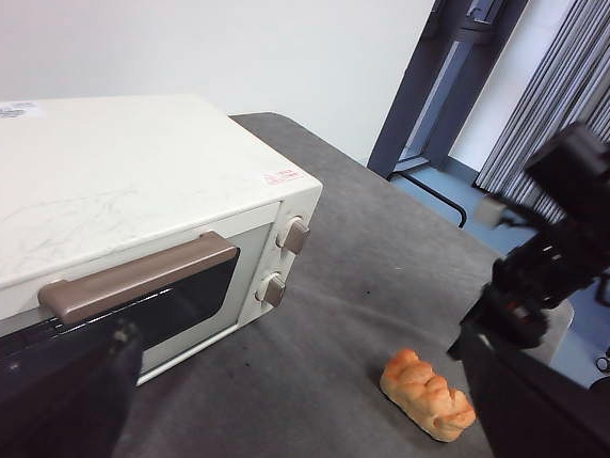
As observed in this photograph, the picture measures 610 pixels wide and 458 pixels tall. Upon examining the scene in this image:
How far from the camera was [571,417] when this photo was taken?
0.255 ft

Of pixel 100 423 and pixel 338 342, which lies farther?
pixel 338 342

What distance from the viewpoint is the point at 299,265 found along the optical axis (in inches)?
27.91

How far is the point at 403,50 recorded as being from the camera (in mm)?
1563

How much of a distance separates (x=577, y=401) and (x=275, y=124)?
109.8 centimetres

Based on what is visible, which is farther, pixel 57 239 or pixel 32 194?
pixel 32 194

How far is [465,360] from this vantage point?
0.380ft

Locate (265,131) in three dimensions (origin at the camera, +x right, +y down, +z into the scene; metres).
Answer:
(-0.089, -0.218, 1.079)

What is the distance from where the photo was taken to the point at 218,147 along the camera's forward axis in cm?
46.4

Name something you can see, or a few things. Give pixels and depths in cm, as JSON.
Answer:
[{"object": "bread", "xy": [428, 394], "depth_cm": 52.7}]

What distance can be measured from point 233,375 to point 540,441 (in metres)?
0.456

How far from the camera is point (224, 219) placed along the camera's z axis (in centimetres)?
38.3

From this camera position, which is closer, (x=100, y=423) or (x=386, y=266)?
(x=100, y=423)

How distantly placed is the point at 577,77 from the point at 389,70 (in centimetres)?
211.7

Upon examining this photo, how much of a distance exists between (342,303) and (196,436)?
28.6 centimetres

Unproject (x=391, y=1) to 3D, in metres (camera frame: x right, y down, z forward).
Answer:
(0.240, -0.628, 1.336)

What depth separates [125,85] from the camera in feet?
2.748

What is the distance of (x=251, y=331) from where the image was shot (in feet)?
1.873
